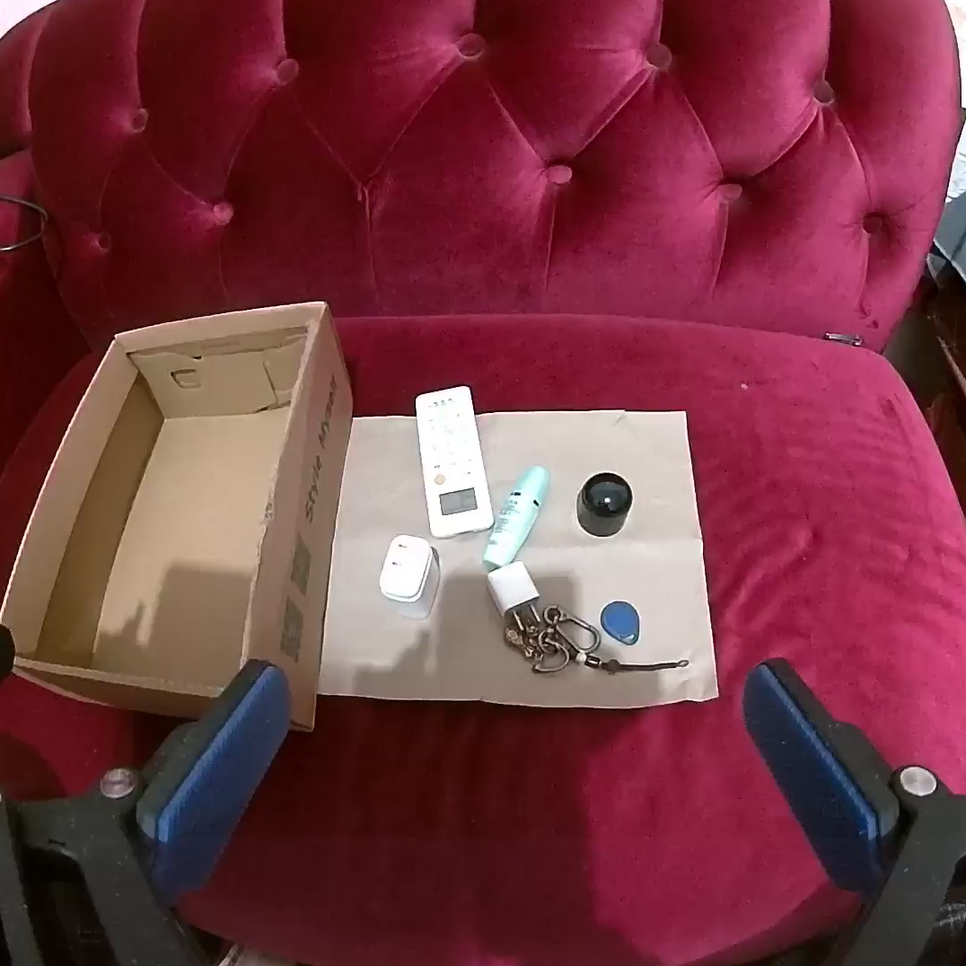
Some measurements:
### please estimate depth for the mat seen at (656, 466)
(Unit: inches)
Its depth is about 17.5 in.

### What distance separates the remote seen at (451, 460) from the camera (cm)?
About 43.3 cm from the camera.

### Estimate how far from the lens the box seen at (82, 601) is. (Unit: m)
Roughly 0.340 m from the viewpoint.

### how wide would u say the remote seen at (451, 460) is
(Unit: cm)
I'd put it at 4.8 cm.

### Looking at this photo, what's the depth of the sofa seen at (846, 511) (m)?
Depth: 0.437 m.

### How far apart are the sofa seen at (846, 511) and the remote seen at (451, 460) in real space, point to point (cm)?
34.9 cm

